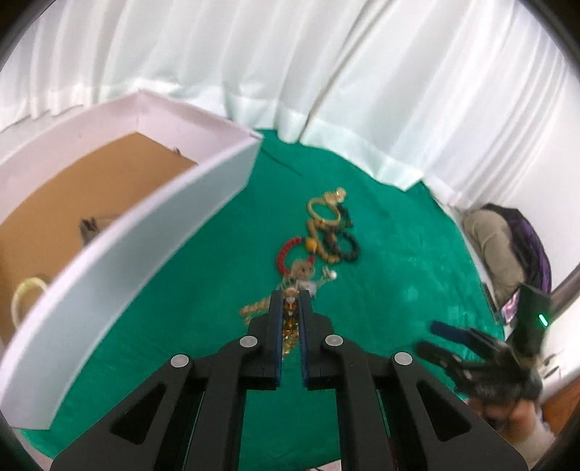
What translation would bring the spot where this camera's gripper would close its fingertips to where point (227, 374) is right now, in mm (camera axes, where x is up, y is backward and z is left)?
(-6, 74, 18)

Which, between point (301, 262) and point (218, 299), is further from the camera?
point (301, 262)

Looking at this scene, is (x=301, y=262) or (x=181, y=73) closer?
(x=301, y=262)

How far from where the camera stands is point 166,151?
368mm

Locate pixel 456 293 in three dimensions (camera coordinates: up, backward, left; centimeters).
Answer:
(-13.4, -43.0, -42.1)

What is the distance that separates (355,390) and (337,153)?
68.8 cm

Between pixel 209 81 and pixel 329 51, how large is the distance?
1.062 feet

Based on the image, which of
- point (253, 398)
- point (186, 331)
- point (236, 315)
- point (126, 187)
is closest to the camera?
point (253, 398)

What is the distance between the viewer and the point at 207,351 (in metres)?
0.195

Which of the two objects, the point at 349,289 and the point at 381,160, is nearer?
the point at 349,289

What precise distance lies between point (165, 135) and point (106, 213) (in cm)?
21.0

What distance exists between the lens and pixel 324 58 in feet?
1.356

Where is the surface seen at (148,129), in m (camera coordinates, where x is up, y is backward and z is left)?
(0.233, -0.363, 0.296)

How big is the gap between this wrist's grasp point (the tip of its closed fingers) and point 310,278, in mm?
179

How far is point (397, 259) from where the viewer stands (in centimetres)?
41.5

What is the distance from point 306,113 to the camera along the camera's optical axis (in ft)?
1.735

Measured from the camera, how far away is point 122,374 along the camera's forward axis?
0.140 meters

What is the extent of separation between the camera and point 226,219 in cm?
32.1

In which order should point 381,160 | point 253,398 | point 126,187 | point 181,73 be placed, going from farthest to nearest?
point 381,160 > point 181,73 > point 126,187 > point 253,398

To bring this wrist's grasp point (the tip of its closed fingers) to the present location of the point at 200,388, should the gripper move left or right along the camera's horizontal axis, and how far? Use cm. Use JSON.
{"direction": "left", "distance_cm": 2.9}

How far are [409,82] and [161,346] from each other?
0.774m

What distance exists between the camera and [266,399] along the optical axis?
181 millimetres

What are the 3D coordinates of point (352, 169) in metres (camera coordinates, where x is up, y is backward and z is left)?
(0.203, -0.604, -0.186)

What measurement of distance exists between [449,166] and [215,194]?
95.5 cm

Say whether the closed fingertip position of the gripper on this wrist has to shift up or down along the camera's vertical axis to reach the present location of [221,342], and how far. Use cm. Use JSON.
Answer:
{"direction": "down", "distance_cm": 7.1}

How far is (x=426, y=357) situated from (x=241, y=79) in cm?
62.8

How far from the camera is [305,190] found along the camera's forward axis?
17.79 inches
